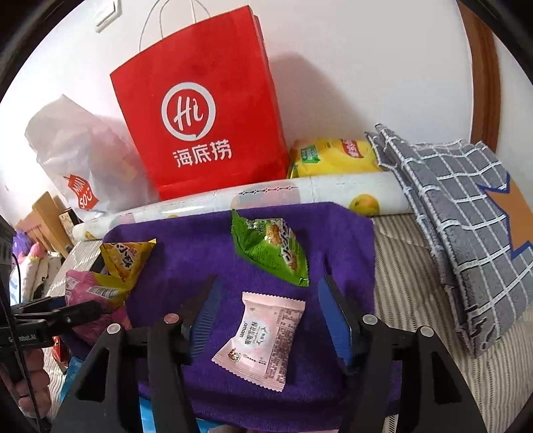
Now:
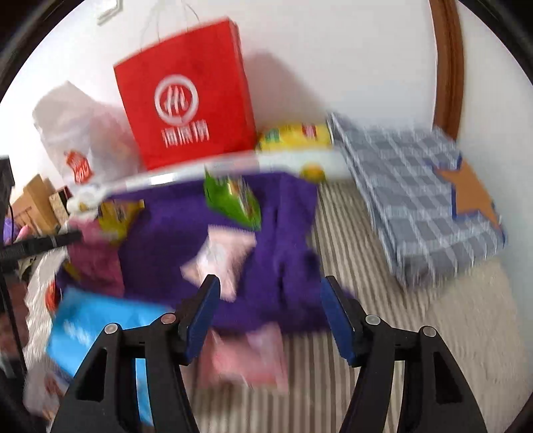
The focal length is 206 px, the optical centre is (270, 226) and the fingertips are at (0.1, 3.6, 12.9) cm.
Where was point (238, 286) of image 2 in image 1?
[287, 371]
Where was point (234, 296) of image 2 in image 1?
[282, 383]
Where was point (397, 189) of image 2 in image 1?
[458, 217]
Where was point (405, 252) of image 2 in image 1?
[472, 304]
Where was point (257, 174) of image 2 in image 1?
[297, 205]
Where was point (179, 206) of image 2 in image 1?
[200, 247]
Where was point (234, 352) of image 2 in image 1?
out of view
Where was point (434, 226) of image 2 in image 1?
[496, 266]
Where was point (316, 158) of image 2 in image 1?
[366, 182]
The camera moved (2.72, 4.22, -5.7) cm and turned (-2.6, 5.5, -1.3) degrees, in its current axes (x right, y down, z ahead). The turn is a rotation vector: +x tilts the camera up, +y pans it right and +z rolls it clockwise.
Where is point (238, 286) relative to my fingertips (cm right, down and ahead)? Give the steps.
In image 1: (287, 371)
Lens distortion: too large to triangulate
Depth by eye ≈ 18.0 cm
Right of the camera ≈ -2.9 cm
Down from the camera ≈ 5.5 cm
Offset = (right, down, depth) − fingertips = (-2.9, 5.5, 18.0) − (0.1, 3.6, 12.9) = (-3.0, 1.9, 5.1) cm
If I closed now, would that point be between the fingertips? no
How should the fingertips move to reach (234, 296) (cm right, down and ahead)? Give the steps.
In image 1: (282, 383)
Lens distortion: too large to triangulate
Depth by eye ≈ 17.1 cm
Right of the camera ≈ -3.1 cm
Down from the camera ≈ 6.1 cm
Offset = (right, down, depth) − fingertips = (-3.1, 6.1, 17.1) − (0.1, 3.6, 12.9) = (-3.2, 2.5, 4.2) cm
If I closed now, would that point be between the fingertips? no
